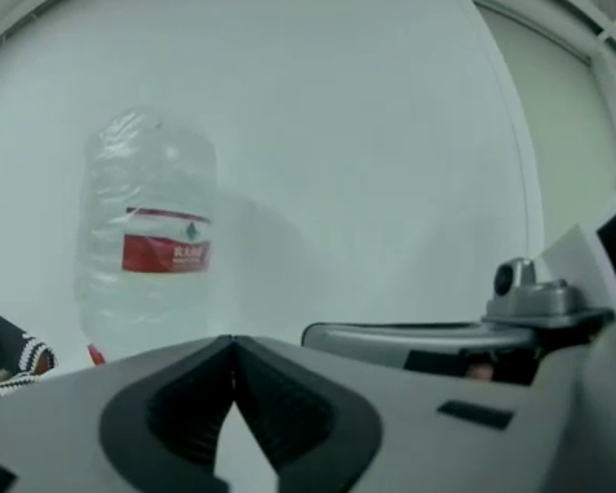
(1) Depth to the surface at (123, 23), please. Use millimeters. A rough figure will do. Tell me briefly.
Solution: 546 mm.
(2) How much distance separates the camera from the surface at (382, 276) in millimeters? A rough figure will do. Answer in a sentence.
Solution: I'd estimate 610 mm.
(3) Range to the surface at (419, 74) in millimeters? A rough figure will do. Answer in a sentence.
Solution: I'd say 635 mm.
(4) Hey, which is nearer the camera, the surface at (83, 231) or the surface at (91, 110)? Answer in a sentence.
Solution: It's the surface at (83, 231).
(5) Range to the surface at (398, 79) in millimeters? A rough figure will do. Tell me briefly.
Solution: Approximately 626 mm.
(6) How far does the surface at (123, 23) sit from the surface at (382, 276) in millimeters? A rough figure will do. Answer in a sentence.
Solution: I get 1446 mm.
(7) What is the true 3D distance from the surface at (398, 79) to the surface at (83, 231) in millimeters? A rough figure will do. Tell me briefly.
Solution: Around 892 mm.
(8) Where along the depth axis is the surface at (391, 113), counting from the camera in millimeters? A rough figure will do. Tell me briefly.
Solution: 620 mm or so.
